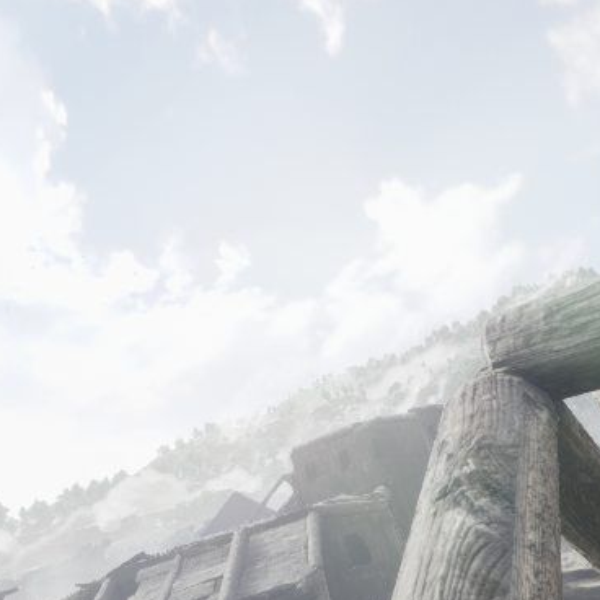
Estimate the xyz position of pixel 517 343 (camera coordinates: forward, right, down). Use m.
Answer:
(2.13, 0.93, 0.18)

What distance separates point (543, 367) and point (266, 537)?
1748 centimetres

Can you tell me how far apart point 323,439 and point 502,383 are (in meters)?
27.5

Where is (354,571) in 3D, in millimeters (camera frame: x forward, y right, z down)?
(17317, 1873, 8607)

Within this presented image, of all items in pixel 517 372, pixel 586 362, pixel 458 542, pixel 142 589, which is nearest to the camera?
pixel 458 542

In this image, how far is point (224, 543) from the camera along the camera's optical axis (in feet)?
59.9

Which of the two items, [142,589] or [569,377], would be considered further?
[142,589]

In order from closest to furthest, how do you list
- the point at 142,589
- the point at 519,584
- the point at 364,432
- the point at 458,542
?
the point at 519,584, the point at 458,542, the point at 142,589, the point at 364,432

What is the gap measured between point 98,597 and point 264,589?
19.8 ft

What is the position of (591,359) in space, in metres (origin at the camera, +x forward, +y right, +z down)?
(1.94, 1.14, 0.23)

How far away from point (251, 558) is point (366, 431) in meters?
12.0

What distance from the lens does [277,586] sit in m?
15.3

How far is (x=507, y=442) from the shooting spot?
1791 mm

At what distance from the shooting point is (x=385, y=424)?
28991mm

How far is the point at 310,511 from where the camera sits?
18172 mm

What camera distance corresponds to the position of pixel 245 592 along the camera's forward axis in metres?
15.5

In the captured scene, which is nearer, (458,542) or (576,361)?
(458,542)

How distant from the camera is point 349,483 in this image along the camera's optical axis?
27.2m

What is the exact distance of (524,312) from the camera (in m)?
2.19

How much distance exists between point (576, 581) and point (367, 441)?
1240 cm

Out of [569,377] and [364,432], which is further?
[364,432]

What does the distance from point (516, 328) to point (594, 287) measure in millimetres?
357

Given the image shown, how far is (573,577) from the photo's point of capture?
16575mm
